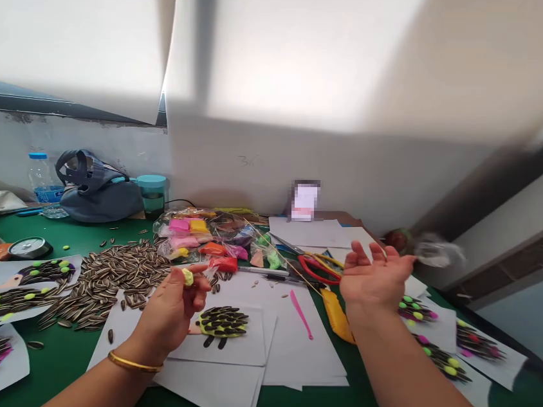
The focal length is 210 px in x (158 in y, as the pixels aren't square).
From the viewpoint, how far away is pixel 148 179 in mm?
486

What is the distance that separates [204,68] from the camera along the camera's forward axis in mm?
414

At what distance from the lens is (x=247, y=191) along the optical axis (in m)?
0.669

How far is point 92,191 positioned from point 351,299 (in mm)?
616

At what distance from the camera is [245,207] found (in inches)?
27.79

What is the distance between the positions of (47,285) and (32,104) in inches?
20.63

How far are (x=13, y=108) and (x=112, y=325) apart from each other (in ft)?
2.135

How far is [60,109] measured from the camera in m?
0.389

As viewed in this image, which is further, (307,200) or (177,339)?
(307,200)

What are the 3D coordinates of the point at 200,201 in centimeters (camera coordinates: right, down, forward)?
(-23.8, -0.7, 65.3)

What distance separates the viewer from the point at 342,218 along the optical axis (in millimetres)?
765

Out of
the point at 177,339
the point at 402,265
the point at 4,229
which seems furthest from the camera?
the point at 4,229

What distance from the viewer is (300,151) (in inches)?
23.32

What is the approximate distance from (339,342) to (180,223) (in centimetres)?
43.6

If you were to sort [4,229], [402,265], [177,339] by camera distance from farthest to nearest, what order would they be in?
[4,229], [402,265], [177,339]

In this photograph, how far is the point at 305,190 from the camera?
0.670m

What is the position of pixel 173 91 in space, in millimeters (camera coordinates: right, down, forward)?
(-216, -330, 424)

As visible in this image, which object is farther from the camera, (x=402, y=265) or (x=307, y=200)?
(x=307, y=200)

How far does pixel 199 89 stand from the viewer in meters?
0.437

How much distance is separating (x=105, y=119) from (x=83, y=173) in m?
0.186

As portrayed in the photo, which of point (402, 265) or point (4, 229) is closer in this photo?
point (402, 265)

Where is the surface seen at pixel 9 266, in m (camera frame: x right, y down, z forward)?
(-0.497, 0.161, 0.298)

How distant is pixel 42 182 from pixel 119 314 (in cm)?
48.0
